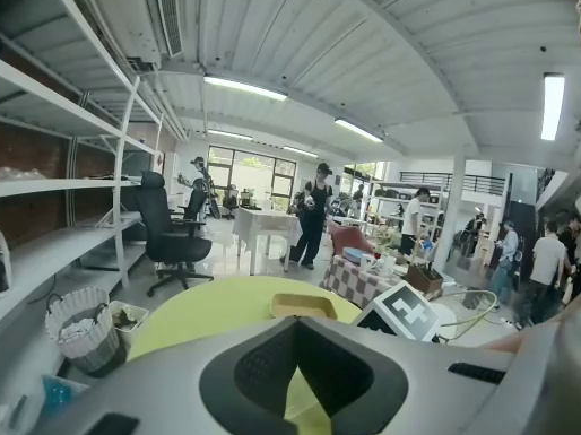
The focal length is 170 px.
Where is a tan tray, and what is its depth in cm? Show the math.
Position in the image: (285, 304)
Edge pixels: (271, 304), (332, 307)
Apparent size = √((332 − 271)² + (307 − 304)²) = 61 px
Physical size ≈ 17.4 cm
Depth = focal length × physical size / apparent size = 170 × 17.4 / 61 = 48.5 cm
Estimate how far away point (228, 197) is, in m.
5.38
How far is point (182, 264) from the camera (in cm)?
160.2
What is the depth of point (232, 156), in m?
5.12
